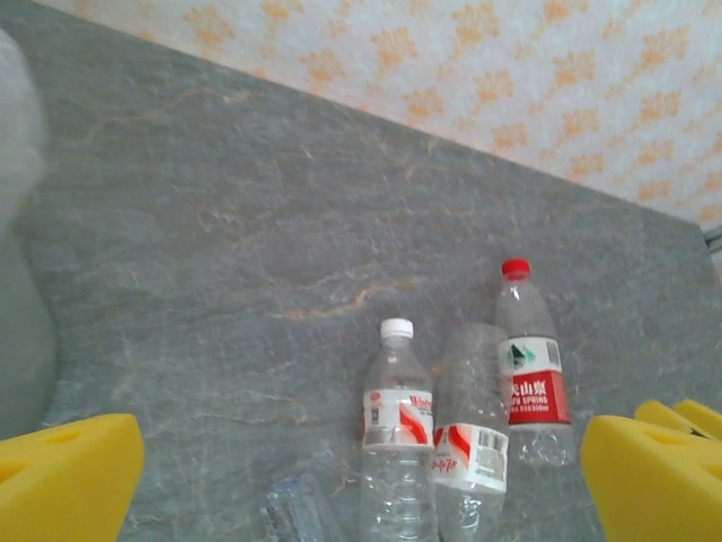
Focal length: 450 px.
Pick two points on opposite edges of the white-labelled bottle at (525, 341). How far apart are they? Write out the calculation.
True size ≈ 22.7 cm
Edges: (512, 259), (546, 465)
Size in pixels = sqrt((546 - 512)^2 + (465 - 259)^2) = 209 px
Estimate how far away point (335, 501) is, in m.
0.391
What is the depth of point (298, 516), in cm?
32.9
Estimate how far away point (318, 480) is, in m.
0.393
